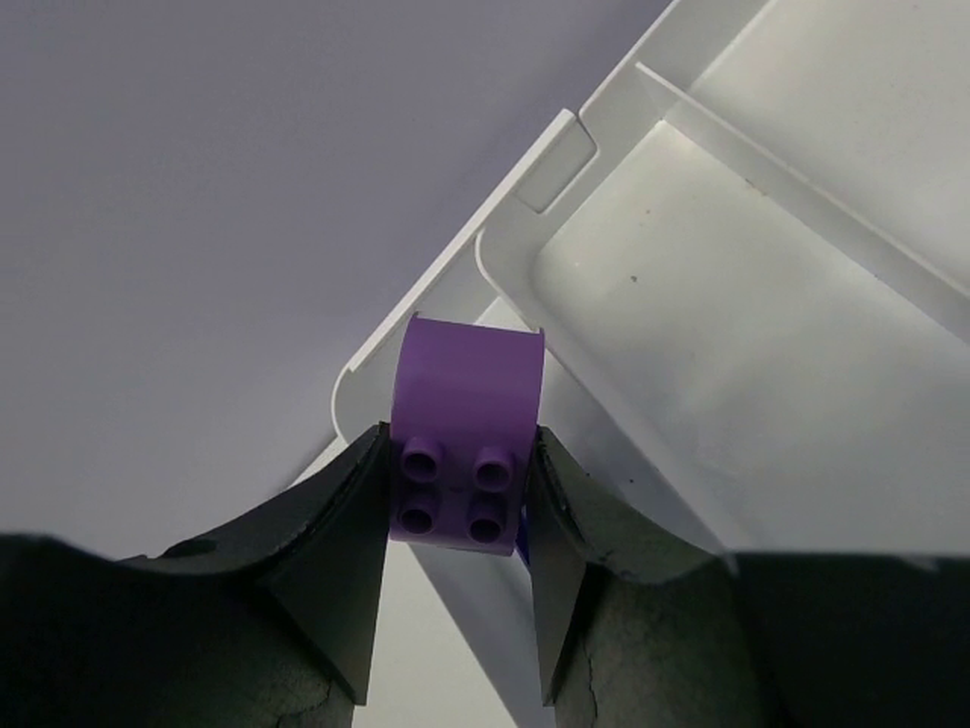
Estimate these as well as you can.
Does the purple brick have a width larger than 0.6in?
Answer:
Yes.
Ranking the tray and the purple brick by distance from the camera, which comes out farther?
Answer:
The tray.
Measure the purple brick at (466, 433) to the tray at (728, 319), straight line. Round it.
Answer:
4in.
